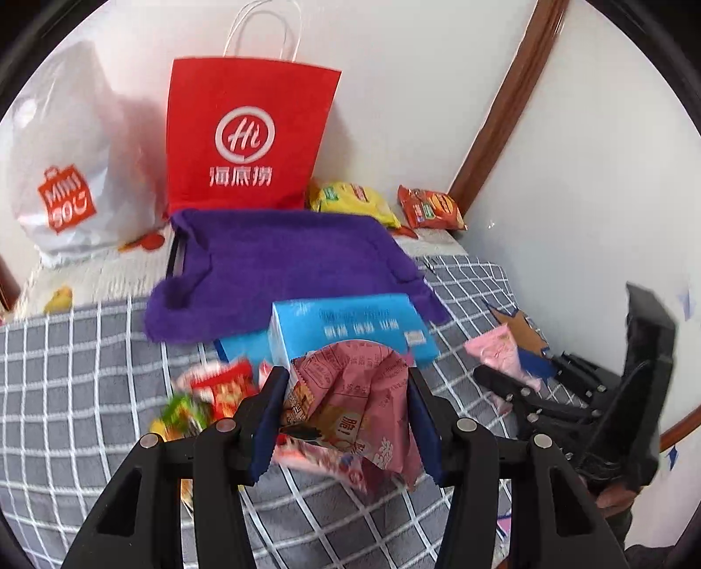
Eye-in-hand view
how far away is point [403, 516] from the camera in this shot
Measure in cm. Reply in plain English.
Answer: Point [403, 516] sits about 17.3 cm away.
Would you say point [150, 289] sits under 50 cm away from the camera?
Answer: Yes.
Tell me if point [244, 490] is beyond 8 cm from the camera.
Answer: Yes.
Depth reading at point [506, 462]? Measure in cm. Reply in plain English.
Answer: Looks like 5.6 cm.
